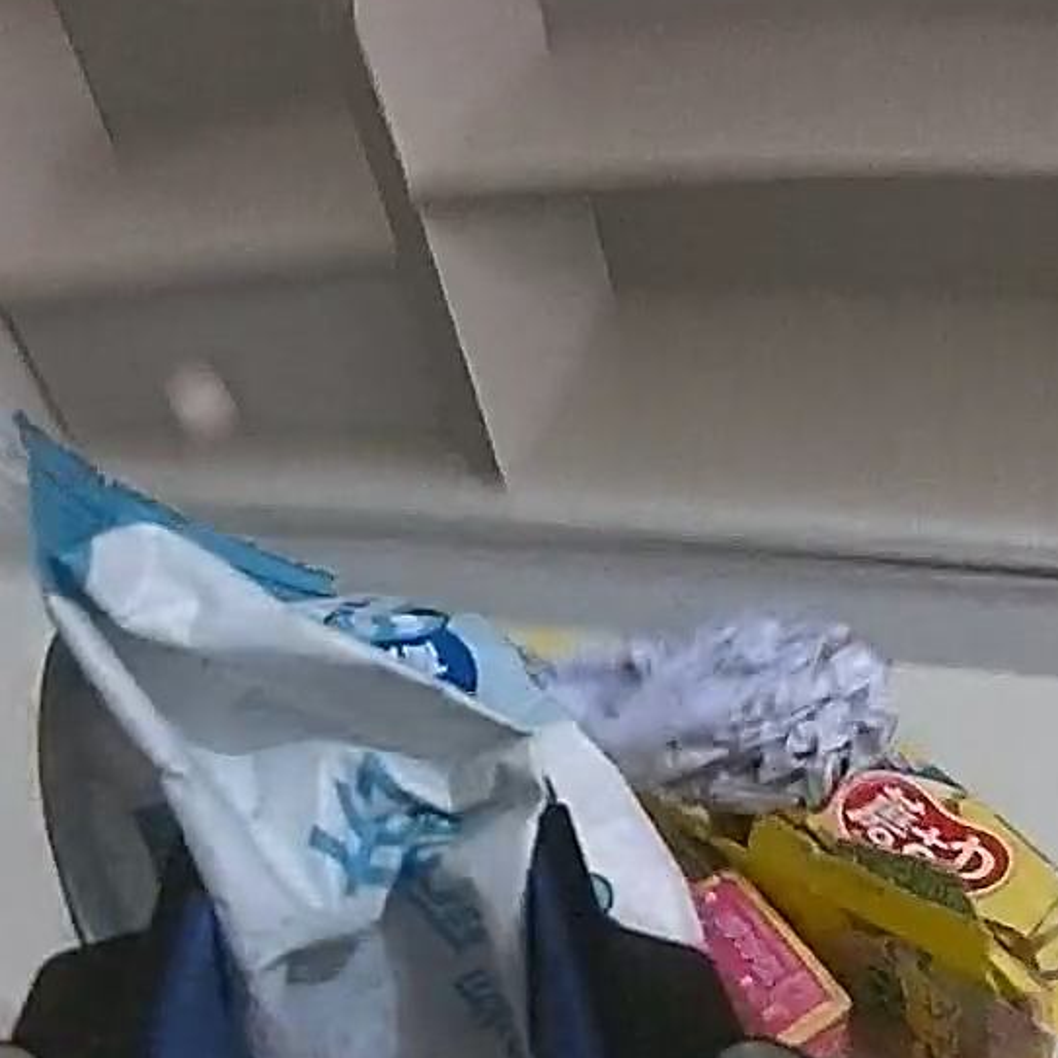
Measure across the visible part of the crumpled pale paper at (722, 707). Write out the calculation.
True span ≈ 3.8 cm
Edge pixels: (707, 626), (743, 814)
Apparent span = √((743 - 707)² + (814 - 626)²) = 191 px
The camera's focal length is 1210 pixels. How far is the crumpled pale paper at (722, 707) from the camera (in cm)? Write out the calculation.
Depth = focal length × true span / apparent span = 1210 × 3.8 / 191 = 24.1 cm
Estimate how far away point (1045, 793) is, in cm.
27.9
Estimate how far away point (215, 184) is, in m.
0.52
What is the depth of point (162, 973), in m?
0.10
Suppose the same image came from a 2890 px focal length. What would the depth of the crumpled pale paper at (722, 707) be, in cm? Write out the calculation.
Depth = focal length × true span / apparent span = 2890 × 3.8 / 191 = 57.5 cm
